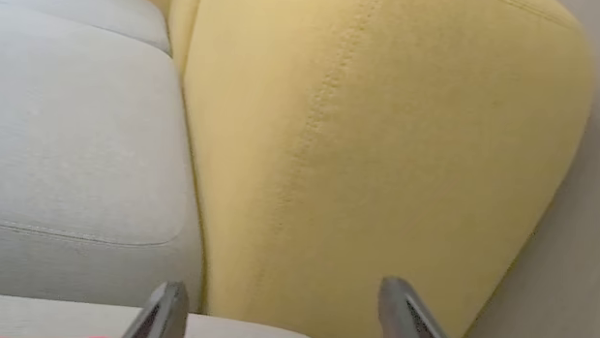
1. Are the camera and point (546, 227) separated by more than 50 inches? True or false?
false
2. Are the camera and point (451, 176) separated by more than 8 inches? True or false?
true
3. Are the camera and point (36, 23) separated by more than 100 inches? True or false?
false
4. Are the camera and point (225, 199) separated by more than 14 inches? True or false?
true
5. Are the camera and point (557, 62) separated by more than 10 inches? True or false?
true
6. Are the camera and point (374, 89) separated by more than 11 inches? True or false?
true
